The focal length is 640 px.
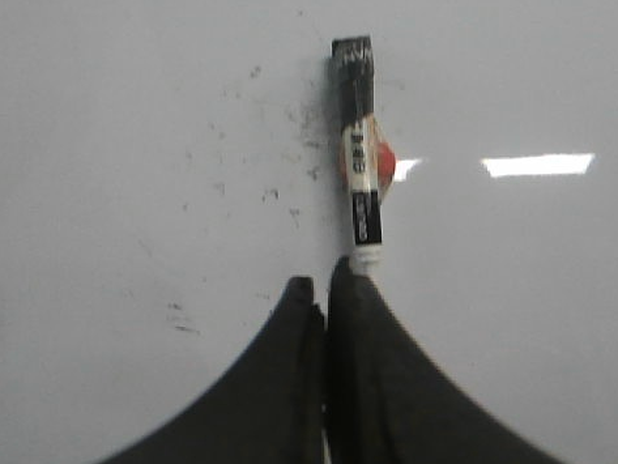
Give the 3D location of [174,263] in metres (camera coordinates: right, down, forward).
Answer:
(-0.071, 0.016, 0.345)

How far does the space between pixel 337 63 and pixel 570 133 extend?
0.432 feet

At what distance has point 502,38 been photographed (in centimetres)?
33.8

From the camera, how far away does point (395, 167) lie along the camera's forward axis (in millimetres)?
341

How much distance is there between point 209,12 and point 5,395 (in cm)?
22.7

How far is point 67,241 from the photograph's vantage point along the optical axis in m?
0.35

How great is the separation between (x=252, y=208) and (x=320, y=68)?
0.276ft

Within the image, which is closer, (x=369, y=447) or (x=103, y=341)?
(x=369, y=447)

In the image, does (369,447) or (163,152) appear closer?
(369,447)

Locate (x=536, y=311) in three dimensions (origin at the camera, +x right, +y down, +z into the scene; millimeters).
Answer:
(120, 42, 339)

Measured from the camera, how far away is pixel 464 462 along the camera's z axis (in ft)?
0.21

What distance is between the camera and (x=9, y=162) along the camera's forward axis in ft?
1.14

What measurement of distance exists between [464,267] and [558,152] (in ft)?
0.26

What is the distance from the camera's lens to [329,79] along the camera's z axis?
0.34m

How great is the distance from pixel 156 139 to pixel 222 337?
11.1cm

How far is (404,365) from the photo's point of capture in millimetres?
91

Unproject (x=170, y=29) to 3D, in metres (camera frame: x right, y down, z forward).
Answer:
(-0.075, -0.110, 0.344)

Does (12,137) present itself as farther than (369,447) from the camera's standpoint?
Yes

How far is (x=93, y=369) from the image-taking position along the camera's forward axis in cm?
34.6

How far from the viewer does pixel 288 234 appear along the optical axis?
0.34 m
